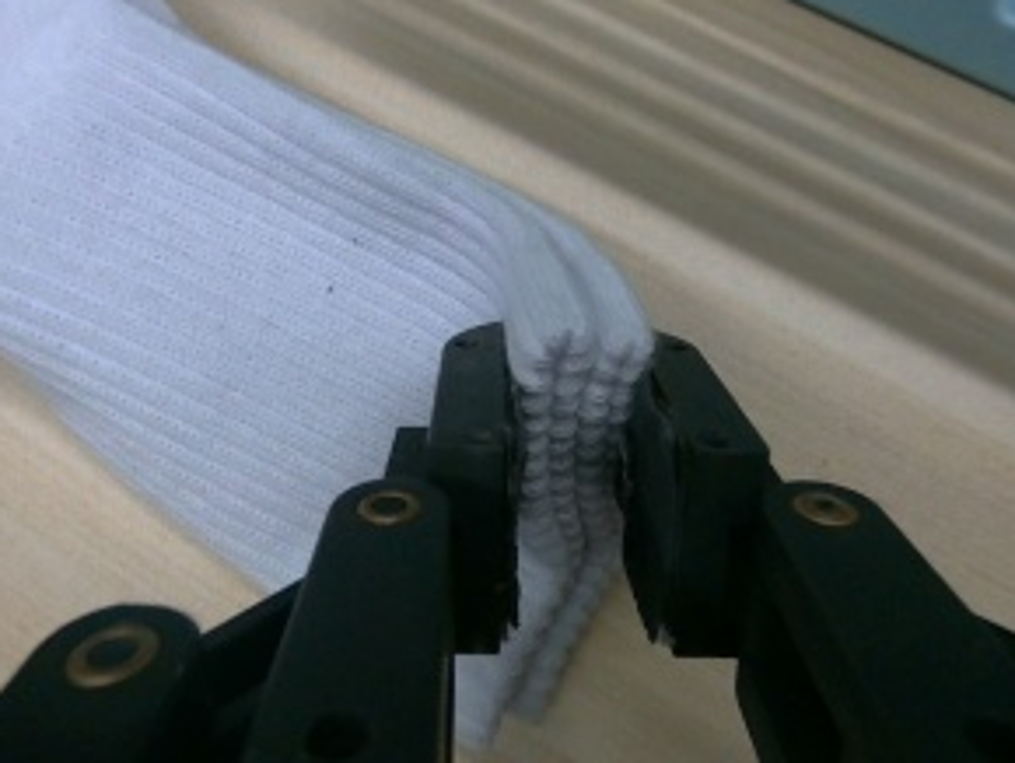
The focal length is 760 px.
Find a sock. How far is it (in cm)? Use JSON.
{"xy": [194, 274], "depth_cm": 11.5}
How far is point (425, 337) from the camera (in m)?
0.109
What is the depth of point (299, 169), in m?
0.116
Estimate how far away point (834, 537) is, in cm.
6.6
